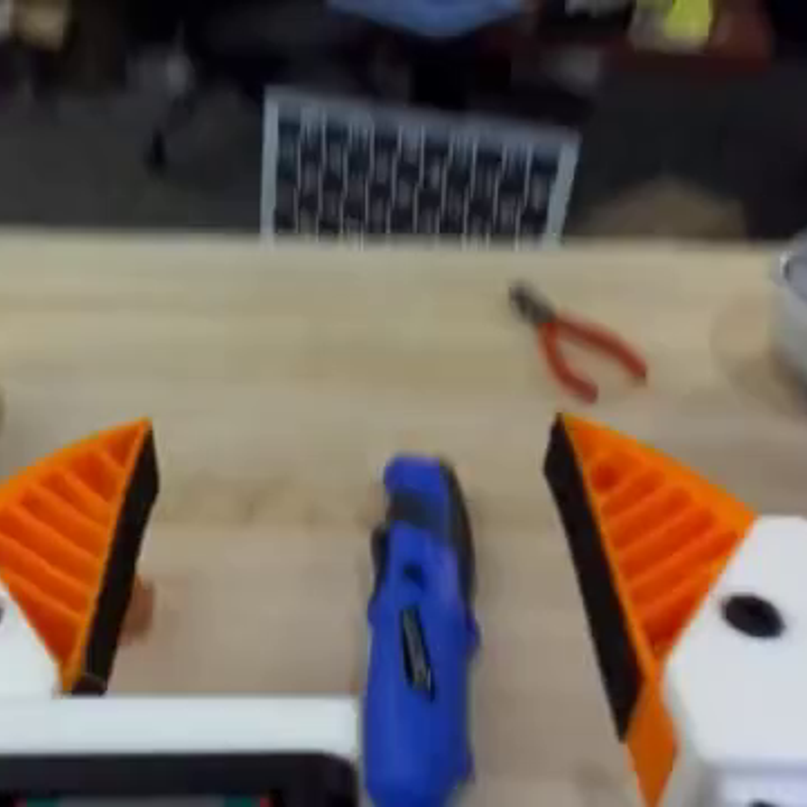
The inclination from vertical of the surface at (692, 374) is 90 degrees.
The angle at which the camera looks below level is 44 degrees.
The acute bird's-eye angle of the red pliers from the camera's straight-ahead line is 31 degrees.
